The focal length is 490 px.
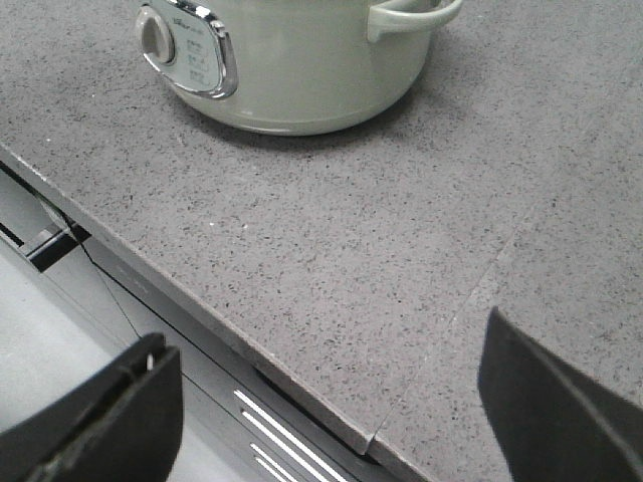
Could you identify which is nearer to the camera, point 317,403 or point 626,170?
point 317,403

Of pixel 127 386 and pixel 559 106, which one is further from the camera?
pixel 559 106

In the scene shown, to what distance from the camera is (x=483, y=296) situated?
1.105 feet

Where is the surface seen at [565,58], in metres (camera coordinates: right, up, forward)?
(0.248, 0.172, 0.502)

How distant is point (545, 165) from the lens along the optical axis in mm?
413

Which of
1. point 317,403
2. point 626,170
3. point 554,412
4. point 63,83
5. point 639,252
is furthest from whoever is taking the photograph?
point 63,83

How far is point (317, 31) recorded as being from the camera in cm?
31.8

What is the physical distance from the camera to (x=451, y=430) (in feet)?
0.935

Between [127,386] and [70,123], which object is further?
[70,123]

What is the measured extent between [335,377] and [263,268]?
0.089 meters

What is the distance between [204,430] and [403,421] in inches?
36.03

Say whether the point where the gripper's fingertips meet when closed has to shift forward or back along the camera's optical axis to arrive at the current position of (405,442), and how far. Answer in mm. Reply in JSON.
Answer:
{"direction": "forward", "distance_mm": 163}

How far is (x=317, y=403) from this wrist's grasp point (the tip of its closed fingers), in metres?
0.193

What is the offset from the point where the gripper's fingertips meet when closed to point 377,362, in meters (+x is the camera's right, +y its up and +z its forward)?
(0.033, -0.050, 0.190)

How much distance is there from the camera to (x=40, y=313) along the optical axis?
1.242 metres

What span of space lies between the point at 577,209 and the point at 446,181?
0.101 meters

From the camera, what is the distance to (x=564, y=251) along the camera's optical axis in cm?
36.2

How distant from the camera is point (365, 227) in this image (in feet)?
1.203

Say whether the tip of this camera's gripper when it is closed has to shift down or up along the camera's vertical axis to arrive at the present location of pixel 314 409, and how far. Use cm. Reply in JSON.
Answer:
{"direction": "down", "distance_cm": 7.8}

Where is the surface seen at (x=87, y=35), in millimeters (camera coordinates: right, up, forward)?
(-226, 190, 489)

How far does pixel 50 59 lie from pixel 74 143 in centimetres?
11.9

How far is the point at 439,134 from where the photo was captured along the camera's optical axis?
429 mm

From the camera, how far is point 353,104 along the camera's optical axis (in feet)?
1.237

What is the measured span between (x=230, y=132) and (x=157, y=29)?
4.01 inches

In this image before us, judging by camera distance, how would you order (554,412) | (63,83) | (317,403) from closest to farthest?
(554,412) → (317,403) → (63,83)

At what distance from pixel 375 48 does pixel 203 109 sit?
14.2 centimetres

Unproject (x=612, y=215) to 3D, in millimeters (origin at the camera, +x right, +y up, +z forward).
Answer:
(226, 11, 383)
